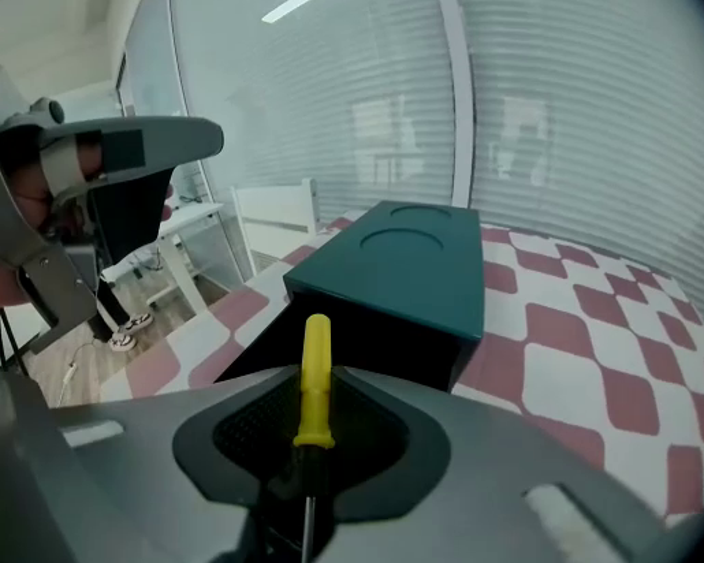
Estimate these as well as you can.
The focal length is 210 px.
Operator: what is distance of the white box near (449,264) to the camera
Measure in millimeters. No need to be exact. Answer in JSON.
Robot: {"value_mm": null}
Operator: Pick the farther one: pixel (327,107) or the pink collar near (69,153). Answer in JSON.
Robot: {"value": null}
